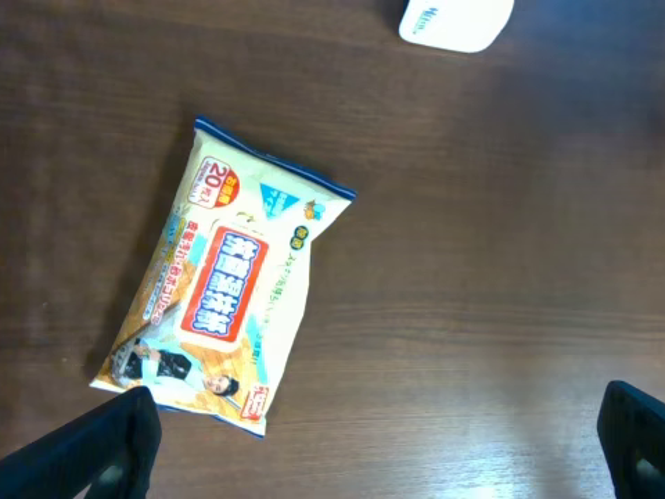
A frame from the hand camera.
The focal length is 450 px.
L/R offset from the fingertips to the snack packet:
13 cm to the left
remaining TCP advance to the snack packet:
22 cm
